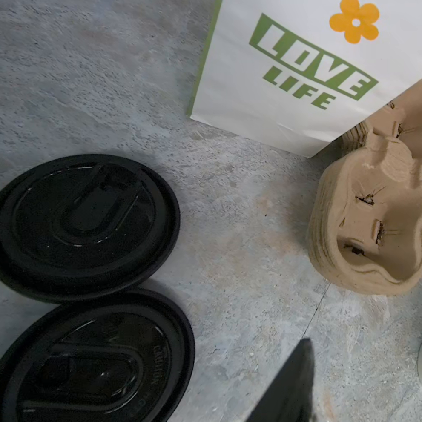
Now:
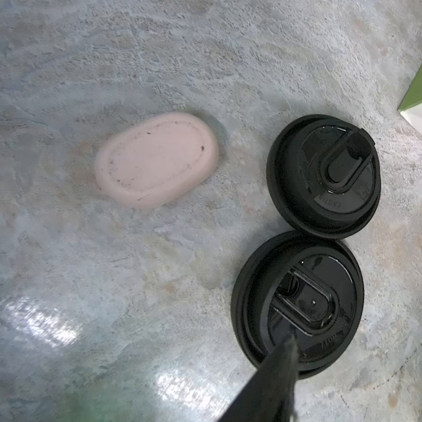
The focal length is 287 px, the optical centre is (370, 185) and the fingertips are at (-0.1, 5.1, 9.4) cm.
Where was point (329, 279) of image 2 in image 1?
[123, 338]
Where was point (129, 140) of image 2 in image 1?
out of view
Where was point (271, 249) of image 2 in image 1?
[23, 341]
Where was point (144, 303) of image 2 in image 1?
out of view
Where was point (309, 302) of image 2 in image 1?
[94, 377]
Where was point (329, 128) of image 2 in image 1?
[63, 172]
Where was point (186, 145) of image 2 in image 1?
out of view
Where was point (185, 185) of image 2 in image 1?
out of view
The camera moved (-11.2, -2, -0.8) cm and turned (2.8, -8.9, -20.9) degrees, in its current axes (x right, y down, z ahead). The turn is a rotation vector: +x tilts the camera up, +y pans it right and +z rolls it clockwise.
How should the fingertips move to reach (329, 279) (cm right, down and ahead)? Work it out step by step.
In image 1: (123, 338)
Lens distortion: small
Corrected for the turn = (123, 338) rotated by (-2.8, 8.9, 20.9) degrees = (153, 255)
Disparity in x = 153 - 329 = -176 px
Pixels from centre = 153 - 370 = -217 px
Depth = (focal length * move right - pixels from centre * move ahead) / disparity = (287 * (-11.2) - (-217) * (-0.8)) / (-176) = (-3214.4 - 173.6) / (-176) = -3388 / (-176) = 19.2 cm
Right of the camera ≈ -2.7 cm
Down from the camera ≈ 5.9 cm
Offset = (right, down, depth) - fingertips = (-2.7, 5.9, 19.2) - (-0.1, 5.1, 9.4) = (-2.6, 0.8, 9.8) cm
Is that point where the fingertips would close? no
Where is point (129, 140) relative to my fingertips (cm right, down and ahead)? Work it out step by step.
In image 1: out of view, so can't triangulate
Estimated depth ≈ 14.5 cm
Right of the camera = (x - centre x) * depth / focal length = (129 - 370) * 14.5 / 287 = -12.2 cm
Down from the camera = (y - centre y) * depth / focal length = (140 - 185) * 14.5 / 287 = -2.3 cm
Offset = (right, down, depth) - fingertips = (-12.2, -2.3, 14.5) - (-0.1, 5.1, 9.4) = (-12.1, -7.4, 5.1) cm
Is that point where the fingertips would close? no
